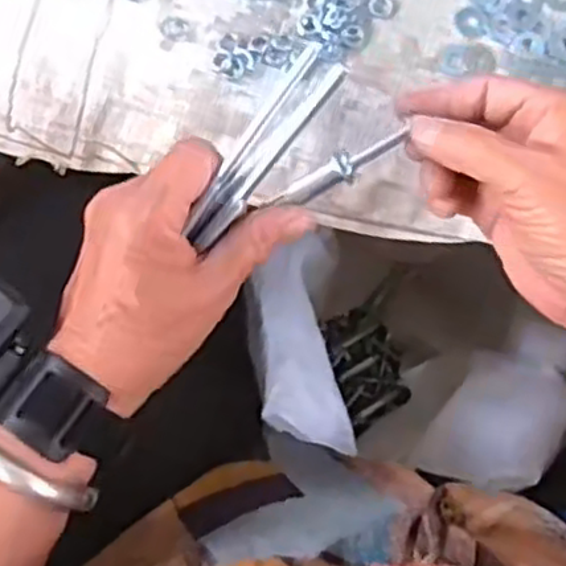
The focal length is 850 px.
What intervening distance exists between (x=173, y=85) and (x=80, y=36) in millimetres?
58

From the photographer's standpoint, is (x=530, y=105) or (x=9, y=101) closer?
(x=530, y=105)

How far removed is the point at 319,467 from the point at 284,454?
0.02 m

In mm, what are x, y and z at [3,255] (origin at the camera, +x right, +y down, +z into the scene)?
(-226, -24, 706)

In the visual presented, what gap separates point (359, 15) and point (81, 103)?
16.2cm

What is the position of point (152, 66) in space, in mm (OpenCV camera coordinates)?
(-72, -119, 458)

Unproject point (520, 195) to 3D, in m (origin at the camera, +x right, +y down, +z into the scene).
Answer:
(0.099, -0.036, 0.345)

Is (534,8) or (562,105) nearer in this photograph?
(562,105)

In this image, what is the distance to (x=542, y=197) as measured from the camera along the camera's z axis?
34.4 cm

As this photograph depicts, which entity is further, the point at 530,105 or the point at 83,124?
the point at 83,124

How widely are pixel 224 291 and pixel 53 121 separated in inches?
5.85

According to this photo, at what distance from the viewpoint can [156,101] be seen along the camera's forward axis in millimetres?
456

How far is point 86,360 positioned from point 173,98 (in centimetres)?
15.7

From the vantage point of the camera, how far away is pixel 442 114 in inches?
15.05

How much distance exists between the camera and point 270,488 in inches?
17.90

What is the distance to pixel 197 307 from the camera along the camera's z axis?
379 mm

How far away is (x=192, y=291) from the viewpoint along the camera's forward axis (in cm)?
37.6

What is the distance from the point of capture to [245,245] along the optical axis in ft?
1.29

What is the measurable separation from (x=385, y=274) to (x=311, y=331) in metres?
0.30

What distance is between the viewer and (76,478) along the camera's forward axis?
1.251ft

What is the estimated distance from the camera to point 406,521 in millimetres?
414
